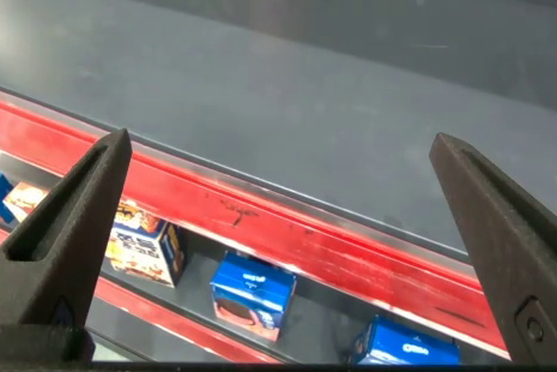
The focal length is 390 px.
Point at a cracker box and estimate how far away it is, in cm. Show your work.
Pixel: (253, 287)
Edges: (211, 282), (287, 308)
Span in the image = sqrt((287 - 211)^2 + (308 - 282)^2) = 80 px
True span: about 9.6 cm
Depth = focal length * true span / span in the image = 390 * 9.6 / 80 = 46.8 cm
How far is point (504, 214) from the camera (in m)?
0.09
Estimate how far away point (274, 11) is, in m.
0.38
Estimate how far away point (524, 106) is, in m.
0.30
